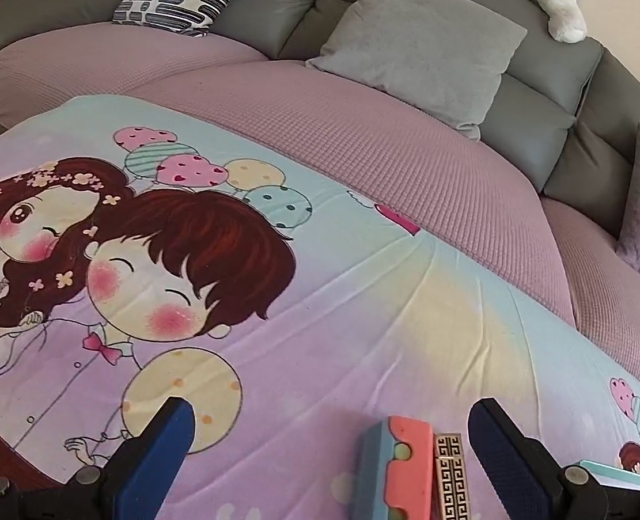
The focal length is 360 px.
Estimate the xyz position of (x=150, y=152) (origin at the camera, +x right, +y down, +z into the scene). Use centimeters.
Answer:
(-15.9, -10.5, 29.9)

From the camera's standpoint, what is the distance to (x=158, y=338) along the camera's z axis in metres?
0.19

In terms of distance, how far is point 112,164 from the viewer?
0.27 m

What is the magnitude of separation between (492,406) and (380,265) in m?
0.19

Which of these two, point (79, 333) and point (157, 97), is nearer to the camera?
point (79, 333)

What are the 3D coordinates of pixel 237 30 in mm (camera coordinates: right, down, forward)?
(-235, -664, 842)

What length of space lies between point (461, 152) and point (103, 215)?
22.58 inches

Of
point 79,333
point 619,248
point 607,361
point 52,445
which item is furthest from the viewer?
point 619,248

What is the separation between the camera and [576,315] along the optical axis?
423 millimetres

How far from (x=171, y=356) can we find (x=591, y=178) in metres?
0.98

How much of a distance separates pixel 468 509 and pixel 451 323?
0.476 feet

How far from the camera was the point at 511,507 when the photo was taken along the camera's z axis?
0.07 m

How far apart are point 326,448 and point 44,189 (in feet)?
0.95

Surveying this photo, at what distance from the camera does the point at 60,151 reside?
0.26m

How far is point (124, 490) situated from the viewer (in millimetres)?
59

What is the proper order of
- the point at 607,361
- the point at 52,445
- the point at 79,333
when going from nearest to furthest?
the point at 52,445
the point at 79,333
the point at 607,361

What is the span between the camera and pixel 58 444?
123mm

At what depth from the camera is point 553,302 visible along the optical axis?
0.39m

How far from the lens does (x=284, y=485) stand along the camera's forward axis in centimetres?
15.0

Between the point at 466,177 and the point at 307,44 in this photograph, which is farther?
the point at 307,44

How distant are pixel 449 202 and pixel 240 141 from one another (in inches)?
10.38

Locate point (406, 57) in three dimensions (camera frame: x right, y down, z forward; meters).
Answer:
(0.177, -0.437, 0.649)

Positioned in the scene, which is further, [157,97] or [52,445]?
[157,97]
